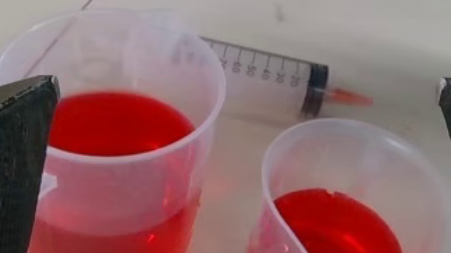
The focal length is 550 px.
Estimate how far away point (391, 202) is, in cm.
24.3
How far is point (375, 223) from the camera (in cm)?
24.3
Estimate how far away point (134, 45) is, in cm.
26.1
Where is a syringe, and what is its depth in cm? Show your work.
Pixel: (270, 86)
Edges: (277, 120), (290, 57)
Apparent size = √((290 − 277)² + (120 − 57)²) = 64 px
True size ≈ 4.1 cm
Depth = focal length × true size / apparent size = 550 × 4.1 / 64 = 35.2 cm
